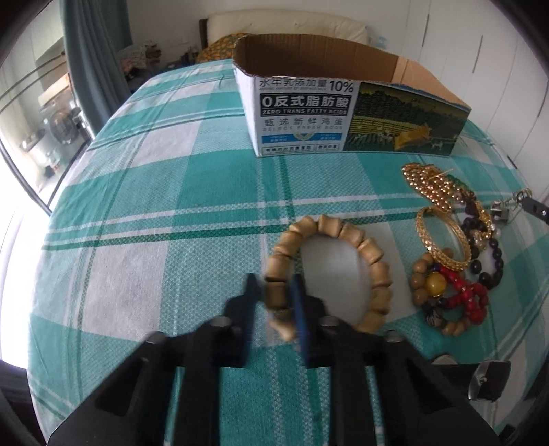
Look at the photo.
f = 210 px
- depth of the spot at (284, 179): 18 cm
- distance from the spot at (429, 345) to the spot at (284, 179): 17 cm
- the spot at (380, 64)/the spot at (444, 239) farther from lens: The spot at (380, 64)
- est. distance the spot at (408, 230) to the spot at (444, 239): 4 cm
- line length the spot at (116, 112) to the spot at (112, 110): 130 cm
